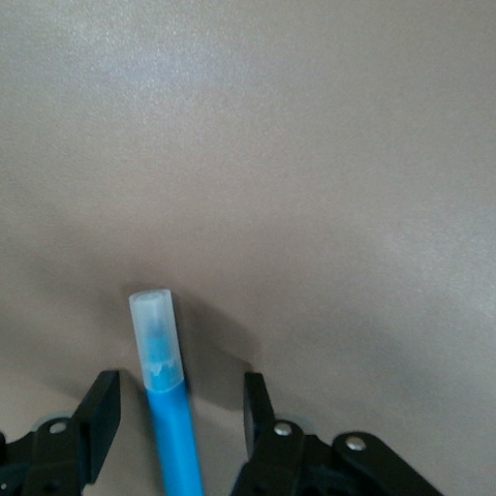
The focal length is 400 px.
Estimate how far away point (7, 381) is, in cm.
16.0
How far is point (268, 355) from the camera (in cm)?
15.5
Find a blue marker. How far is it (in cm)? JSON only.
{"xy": [151, 307], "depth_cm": 14.5}
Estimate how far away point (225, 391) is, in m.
0.159
